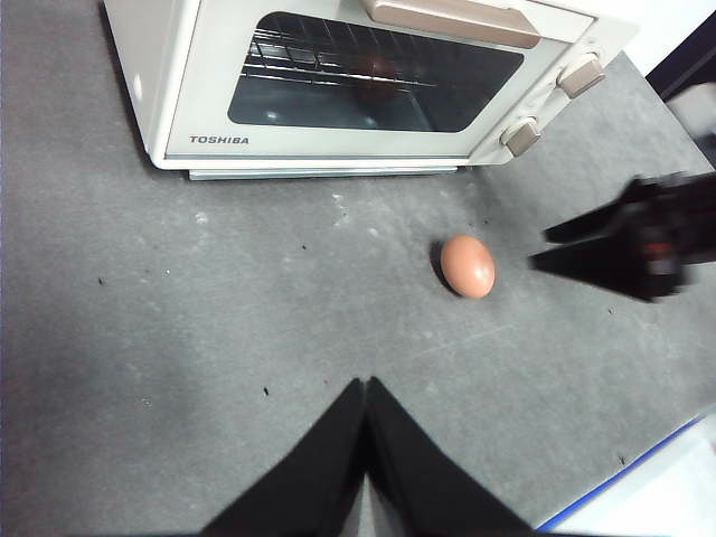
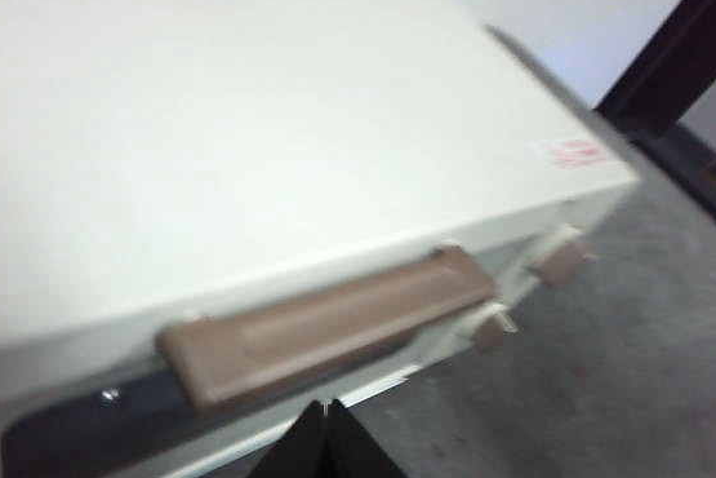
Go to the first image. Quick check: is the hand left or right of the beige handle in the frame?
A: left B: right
A: left
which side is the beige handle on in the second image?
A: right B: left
B: left
